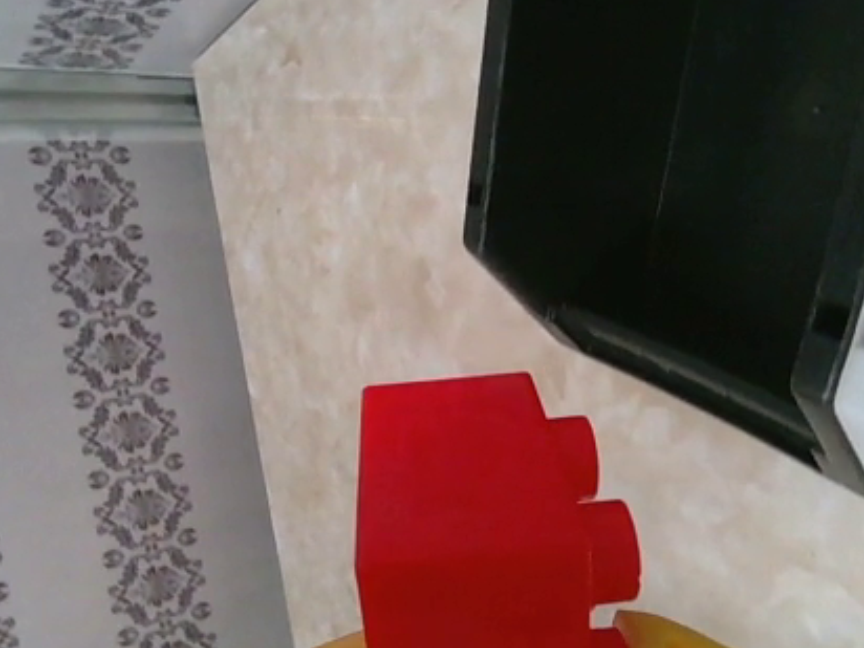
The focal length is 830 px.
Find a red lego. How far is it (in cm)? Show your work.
Pixel: (489, 552)
Opposite edges: (363, 612), (588, 612)
Span in pixels = 588 − 363 = 225 px
Physical span ≈ 1.9 cm
Depth = focal length × physical span ÷ span in pixels = 830 × 1.9 ÷ 225 = 7.0 cm
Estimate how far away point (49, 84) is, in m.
0.57
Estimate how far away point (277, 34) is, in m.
0.48
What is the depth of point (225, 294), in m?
0.67
